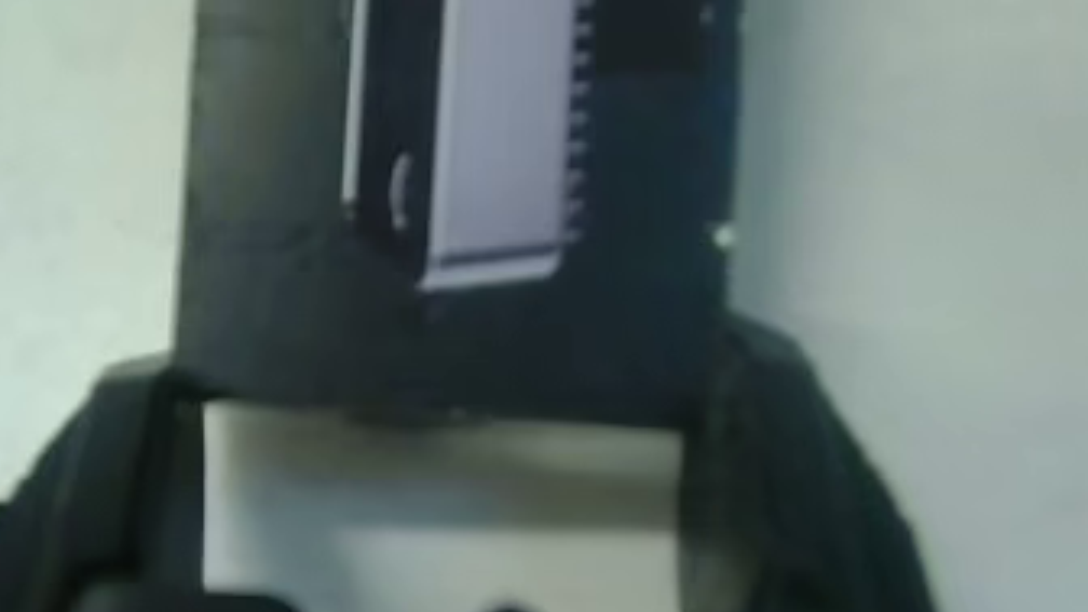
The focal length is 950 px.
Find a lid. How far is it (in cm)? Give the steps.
Position in the image: (464, 8)
Edges: (200, 10), (737, 41)
Span in pixels = √((737 − 200)² + (41 − 10)²) = 538 px
Real span ≈ 5.5 cm
Depth = focal length × real span ÷ span in pixels = 950 × 5.5 ÷ 538 = 9.7 cm
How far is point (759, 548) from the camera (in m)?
0.073
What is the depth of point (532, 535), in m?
0.109
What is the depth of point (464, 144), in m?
0.095
